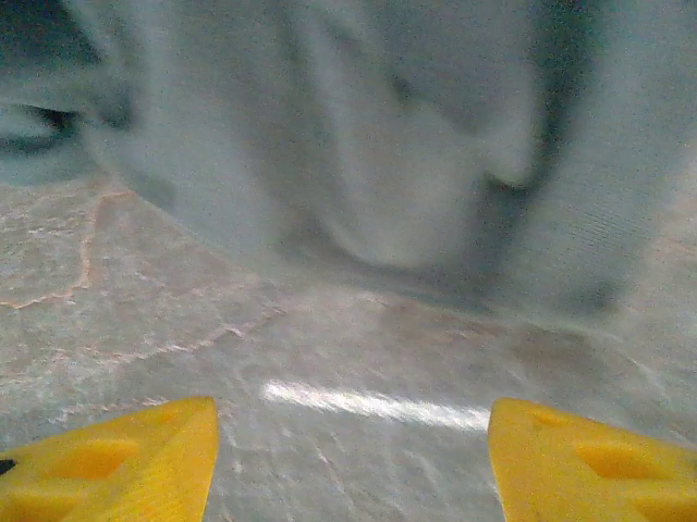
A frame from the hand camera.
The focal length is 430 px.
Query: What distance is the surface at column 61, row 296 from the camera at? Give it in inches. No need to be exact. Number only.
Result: 9
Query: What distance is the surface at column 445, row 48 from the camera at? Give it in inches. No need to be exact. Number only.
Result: 6
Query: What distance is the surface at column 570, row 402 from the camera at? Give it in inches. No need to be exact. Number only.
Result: 6
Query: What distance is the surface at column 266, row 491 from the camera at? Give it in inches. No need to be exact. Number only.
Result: 7
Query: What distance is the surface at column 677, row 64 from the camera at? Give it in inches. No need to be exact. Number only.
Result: 5
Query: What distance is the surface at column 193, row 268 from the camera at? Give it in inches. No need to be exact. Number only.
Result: 7
